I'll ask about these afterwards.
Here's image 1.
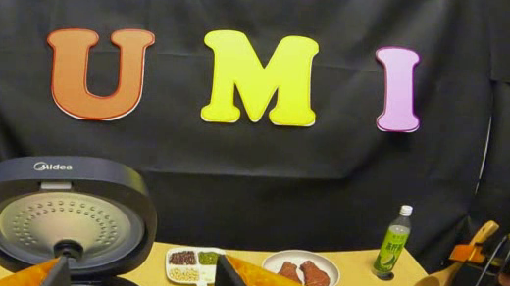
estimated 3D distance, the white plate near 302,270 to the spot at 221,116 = 52 cm
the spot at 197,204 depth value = 92 cm
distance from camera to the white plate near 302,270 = 71 cm
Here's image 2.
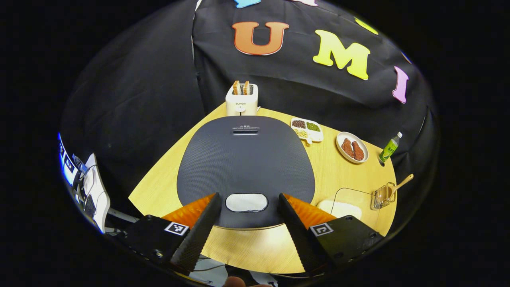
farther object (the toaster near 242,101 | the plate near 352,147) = The plate
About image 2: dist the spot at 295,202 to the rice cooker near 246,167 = 9 cm
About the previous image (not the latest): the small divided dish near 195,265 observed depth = 69 cm
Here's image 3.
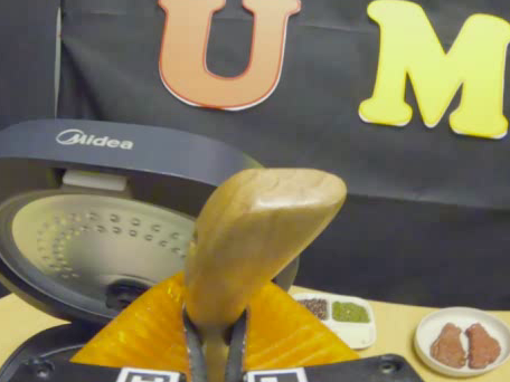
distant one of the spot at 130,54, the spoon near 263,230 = The spot at 130,54
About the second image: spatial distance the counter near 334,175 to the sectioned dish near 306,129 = 27 cm
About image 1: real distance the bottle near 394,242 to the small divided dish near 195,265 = 49 cm
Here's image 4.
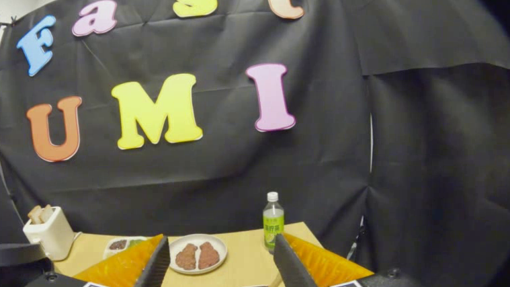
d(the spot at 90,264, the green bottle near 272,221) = 62 cm
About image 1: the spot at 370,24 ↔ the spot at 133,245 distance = 89 cm
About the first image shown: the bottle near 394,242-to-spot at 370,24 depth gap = 16 cm
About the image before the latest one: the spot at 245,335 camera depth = 10 cm
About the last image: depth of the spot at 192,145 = 81 cm
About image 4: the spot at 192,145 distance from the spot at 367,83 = 86 cm
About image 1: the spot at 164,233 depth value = 92 cm
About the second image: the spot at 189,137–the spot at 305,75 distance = 69 cm
